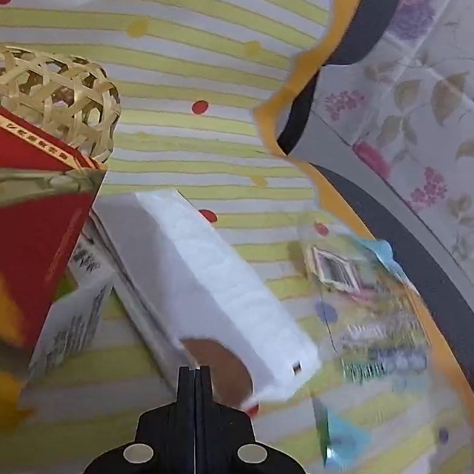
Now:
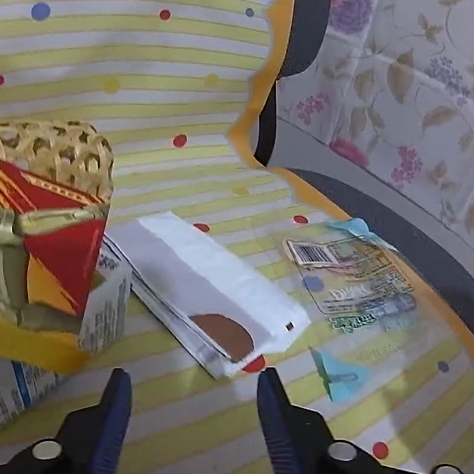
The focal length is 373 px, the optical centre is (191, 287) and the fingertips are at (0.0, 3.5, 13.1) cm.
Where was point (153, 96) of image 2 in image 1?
[182, 51]
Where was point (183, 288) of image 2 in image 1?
[178, 299]
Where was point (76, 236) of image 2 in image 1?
[46, 216]
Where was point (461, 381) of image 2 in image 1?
[457, 455]
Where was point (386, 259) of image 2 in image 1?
[409, 303]
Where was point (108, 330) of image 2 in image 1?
[71, 344]
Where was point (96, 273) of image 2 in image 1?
[66, 275]
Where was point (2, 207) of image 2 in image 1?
out of view
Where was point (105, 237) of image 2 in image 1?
[90, 217]
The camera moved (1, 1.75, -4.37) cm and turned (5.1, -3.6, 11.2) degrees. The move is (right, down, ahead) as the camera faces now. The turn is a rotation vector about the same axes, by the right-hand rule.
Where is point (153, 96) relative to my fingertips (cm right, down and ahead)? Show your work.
Match in image 1: (182, 51)
Lens distortion: too large to triangulate
Depth ≈ 29.3 cm
Right of the camera ≈ -3.3 cm
Down from the camera ≈ -16.6 cm
From the fingertips = (right, down, depth) - fingertips = (-3.3, -16.6, 29.3) - (0.0, 3.5, 13.1) = (-3.3, -20.1, 16.2) cm
Would closing now pinch that exact spot? no
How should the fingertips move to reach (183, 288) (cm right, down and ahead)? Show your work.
Match in image 1: (178, 299)
Lens distortion: small
Without the rotation = (178, 299) rotated by (-5.1, 3.6, -11.2) degrees = (207, 332)
Shift in y = 332 - 288 = 44 px
Pixels from centre = 332 - 287 = 45 px
Depth = (focal length · move down - pixels from centre · move ahead) / shift = (373 · 1.75 - 45 · (-4.37)) / 44 = (652.75 - (-196.65)) / 44 = 849.4 / 44 = 19.3 cm
Right of the camera = (x - centre x) · depth / focal length = (183 - 191) · 19.3 / 373 = -0.4 cm
Down from the camera = (y - centre y) · depth / focal length = (288 - 287) · 19.3 / 373 = 0.1 cm
From the fingertips = (right, down, depth) - fingertips = (-0.4, 0.1, 19.3) - (0.0, 3.5, 13.1) = (-0.4, -3.4, 6.2) cm
Would closing now pinch that exact spot? no
